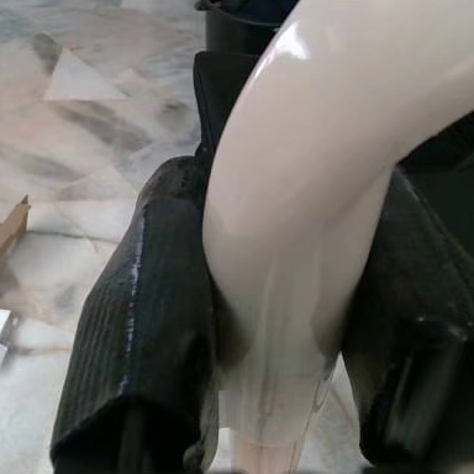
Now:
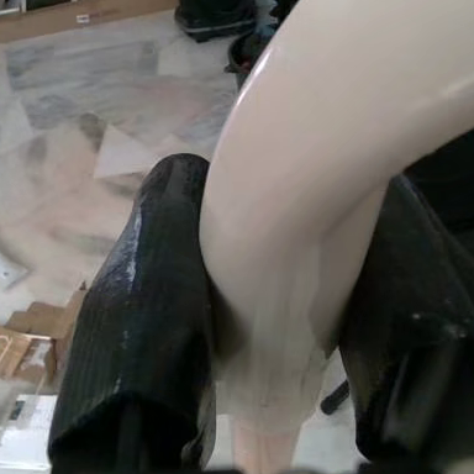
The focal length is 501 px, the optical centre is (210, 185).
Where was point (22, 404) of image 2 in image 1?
out of view
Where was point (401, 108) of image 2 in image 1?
moved
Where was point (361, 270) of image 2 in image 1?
on the gripper
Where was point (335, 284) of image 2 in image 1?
on the gripper
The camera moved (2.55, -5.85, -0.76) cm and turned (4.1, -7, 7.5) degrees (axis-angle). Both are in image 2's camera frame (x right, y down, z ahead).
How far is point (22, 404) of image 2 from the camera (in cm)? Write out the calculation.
Match in image 1: out of view, so can't triangulate
Estimated depth ≈ 86.1 cm
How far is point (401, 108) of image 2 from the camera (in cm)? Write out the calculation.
Match in image 1: it moved, so can't triangulate
Estimated depth ≈ 7.9 cm
